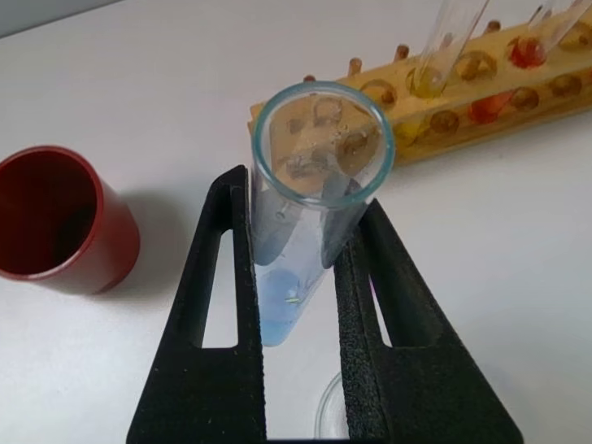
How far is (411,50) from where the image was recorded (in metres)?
0.42

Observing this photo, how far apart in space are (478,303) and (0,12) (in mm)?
433

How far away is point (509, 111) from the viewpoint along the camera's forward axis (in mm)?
386

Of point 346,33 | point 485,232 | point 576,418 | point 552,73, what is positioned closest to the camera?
point 552,73

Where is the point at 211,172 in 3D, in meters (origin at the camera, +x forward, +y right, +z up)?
(0.393, -0.065, 0.037)

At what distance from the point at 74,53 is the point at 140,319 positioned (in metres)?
0.24

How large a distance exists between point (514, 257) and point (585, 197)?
2.65 inches

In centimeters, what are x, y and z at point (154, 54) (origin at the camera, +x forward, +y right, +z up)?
(42.5, -11.8, 14.1)

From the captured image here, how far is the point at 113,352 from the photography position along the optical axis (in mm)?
356

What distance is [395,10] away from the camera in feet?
1.40

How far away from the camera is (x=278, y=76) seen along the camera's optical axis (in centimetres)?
41.4

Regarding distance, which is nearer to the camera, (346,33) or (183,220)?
(183,220)

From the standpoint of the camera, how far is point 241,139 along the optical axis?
0.40m

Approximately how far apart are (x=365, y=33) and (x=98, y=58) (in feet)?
0.73

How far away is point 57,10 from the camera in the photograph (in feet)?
1.40

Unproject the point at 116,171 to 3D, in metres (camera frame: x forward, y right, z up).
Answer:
(0.395, -0.140, 0.040)

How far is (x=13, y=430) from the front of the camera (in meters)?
0.34

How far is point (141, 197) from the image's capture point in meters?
0.39

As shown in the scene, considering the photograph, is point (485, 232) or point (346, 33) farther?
point (346, 33)

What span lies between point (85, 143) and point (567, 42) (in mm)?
339

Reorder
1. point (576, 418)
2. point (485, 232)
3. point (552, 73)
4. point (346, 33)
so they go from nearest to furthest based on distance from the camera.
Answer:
point (552, 73), point (576, 418), point (485, 232), point (346, 33)

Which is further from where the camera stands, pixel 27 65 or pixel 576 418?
pixel 27 65

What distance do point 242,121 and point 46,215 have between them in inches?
6.33
